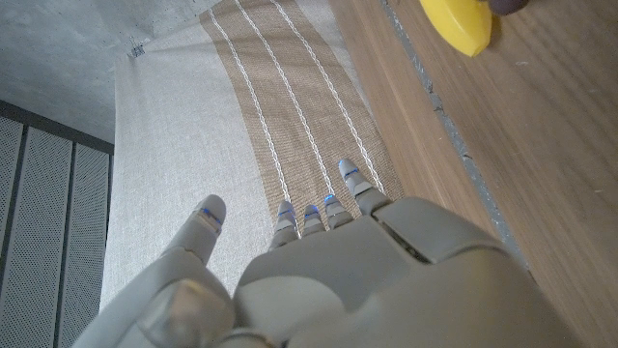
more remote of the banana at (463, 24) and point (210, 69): point (210, 69)
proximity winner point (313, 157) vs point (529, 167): point (529, 167)
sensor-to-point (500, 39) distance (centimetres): 15.4
